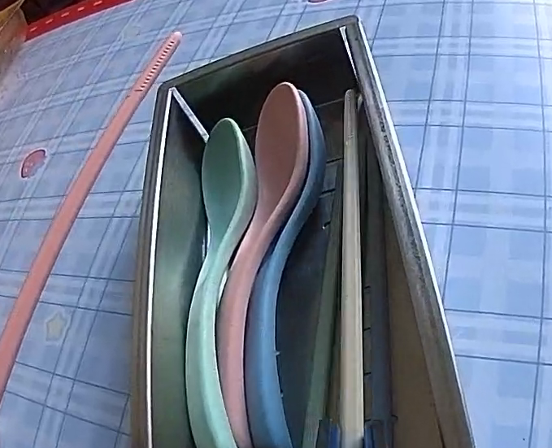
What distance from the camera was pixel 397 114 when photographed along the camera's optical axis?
220 mm

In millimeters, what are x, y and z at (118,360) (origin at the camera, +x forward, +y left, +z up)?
(205, 70, -57)

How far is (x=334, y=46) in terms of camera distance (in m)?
0.209

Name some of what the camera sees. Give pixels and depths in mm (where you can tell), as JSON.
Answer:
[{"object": "pink spoon", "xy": [271, 188], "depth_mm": 192}, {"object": "cream chopstick", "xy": [351, 285]}, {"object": "metal utensil box", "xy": [420, 267], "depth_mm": 130}, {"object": "blue spoon", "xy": [263, 333], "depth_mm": 161}, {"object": "green spoon", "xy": [218, 285], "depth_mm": 177}]

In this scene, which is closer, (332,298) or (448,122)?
(332,298)

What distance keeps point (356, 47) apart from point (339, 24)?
2.1cm

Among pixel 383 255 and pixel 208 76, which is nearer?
pixel 383 255

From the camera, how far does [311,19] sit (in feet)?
0.944

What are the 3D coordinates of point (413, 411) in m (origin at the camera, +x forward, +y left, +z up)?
(0.129, -0.038, -0.052)

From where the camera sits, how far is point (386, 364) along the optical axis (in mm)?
141

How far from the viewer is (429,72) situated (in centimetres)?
22.8

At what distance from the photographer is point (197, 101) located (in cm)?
23.0

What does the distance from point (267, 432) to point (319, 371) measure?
0.084ft

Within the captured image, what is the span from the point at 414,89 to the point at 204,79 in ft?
0.318

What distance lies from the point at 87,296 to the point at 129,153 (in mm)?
89

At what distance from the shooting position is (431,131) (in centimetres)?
20.8

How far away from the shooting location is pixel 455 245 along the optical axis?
17.5 cm

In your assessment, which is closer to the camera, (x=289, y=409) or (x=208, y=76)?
(x=289, y=409)
